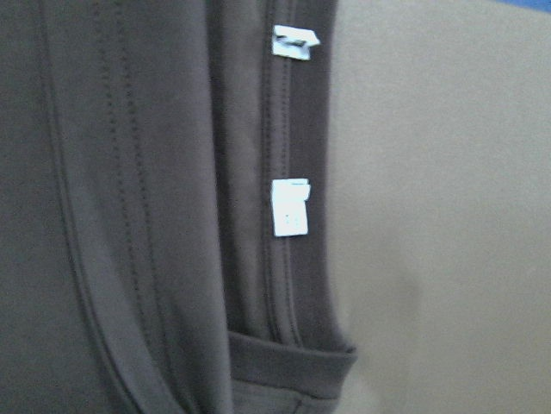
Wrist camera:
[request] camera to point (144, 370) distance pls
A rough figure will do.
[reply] About 141 millimetres
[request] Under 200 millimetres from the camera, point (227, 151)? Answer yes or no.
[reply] Yes
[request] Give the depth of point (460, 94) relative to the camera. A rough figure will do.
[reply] About 147 millimetres
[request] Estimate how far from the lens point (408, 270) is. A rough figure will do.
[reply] About 152 millimetres
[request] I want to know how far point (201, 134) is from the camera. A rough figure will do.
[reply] About 130 millimetres
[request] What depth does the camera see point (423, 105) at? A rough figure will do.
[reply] About 145 millimetres
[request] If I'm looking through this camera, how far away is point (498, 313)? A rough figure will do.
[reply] About 163 millimetres
